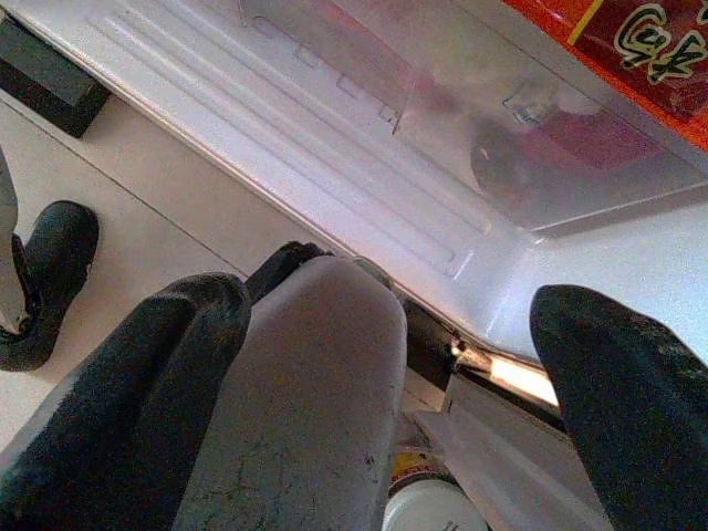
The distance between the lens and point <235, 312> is 0.093 m.
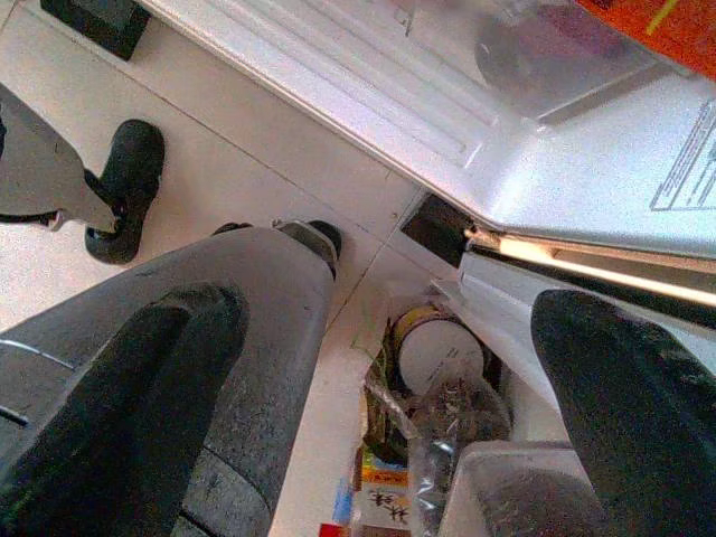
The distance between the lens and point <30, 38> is 0.592 m.
